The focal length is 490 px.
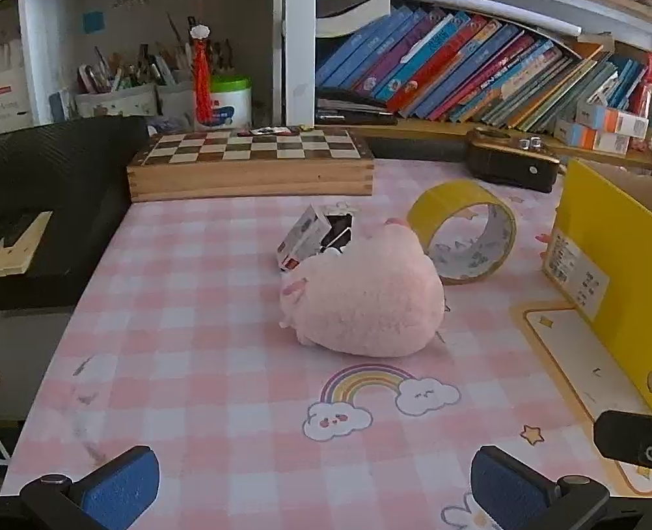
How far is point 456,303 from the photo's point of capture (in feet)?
1.300

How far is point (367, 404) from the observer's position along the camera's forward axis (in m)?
0.296

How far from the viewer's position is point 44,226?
0.459m

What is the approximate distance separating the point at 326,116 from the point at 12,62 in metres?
0.548

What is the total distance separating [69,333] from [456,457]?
11.64 inches

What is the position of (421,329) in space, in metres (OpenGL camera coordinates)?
(0.062, -0.041, -0.308)

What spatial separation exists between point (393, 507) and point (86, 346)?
9.77 inches

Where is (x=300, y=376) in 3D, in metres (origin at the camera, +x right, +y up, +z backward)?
(-0.017, -0.073, -0.316)

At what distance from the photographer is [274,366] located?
0.322 m

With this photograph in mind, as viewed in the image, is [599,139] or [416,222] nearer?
[416,222]

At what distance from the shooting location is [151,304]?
379 mm

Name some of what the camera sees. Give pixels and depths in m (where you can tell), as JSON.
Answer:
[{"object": "wooden chessboard case", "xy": [253, 163], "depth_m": 0.547}, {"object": "yellow tape roll", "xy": [464, 237]}, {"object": "small white-and-black box", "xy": [315, 236], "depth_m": 0.407}, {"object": "pink plush toy", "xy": [367, 303], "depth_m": 0.301}]

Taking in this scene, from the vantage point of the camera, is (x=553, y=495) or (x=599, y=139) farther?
(x=599, y=139)

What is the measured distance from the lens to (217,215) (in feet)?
1.710

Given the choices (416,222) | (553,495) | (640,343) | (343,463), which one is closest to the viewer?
(553,495)

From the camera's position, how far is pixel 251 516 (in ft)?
0.734

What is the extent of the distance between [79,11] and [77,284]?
687 millimetres

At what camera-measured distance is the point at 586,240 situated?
382 mm
